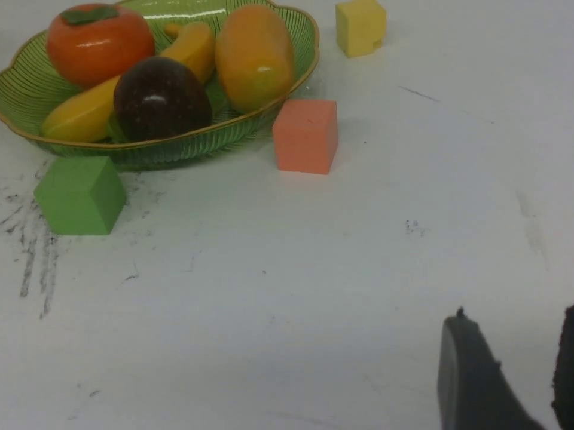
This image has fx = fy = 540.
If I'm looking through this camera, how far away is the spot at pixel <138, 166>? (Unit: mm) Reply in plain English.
Measured from the camera, the spot at pixel <138, 166> is 393 millimetres away.
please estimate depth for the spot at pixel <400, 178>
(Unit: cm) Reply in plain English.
From the lens, the spot at pixel <400, 178> is about 35.2 centimetres away.
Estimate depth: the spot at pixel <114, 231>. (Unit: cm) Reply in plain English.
Looking through the camera, the spot at pixel <114, 231> is about 34.6 centimetres away.
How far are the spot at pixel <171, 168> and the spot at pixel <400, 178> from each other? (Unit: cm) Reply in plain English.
The Euclidean distance from the spot at pixel <171, 168> to the spot at pixel <400, 178> measures 16.1 centimetres.
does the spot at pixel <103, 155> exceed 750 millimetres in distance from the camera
No.
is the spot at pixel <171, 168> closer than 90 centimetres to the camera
Yes.
